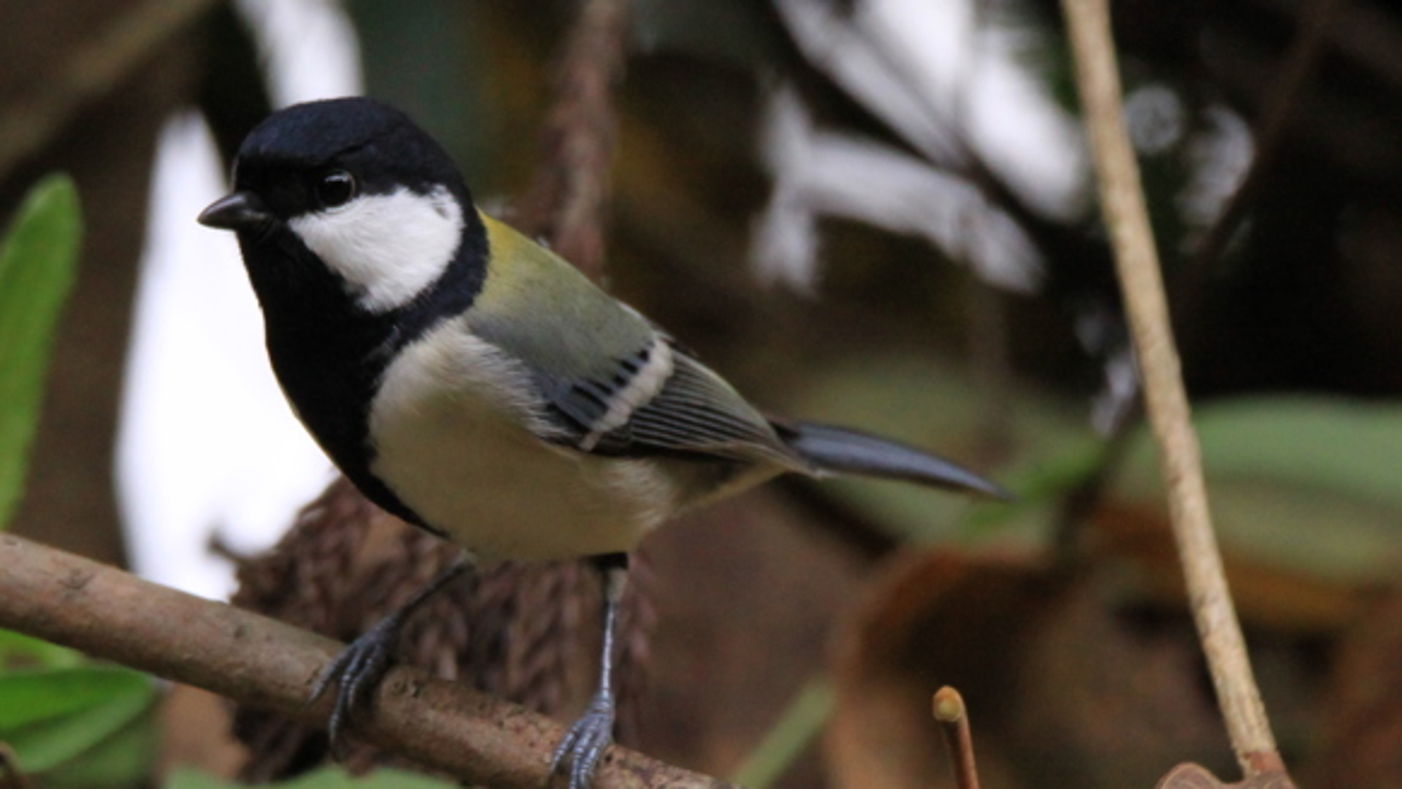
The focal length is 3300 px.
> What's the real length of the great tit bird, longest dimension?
Roughly 0.155 meters.
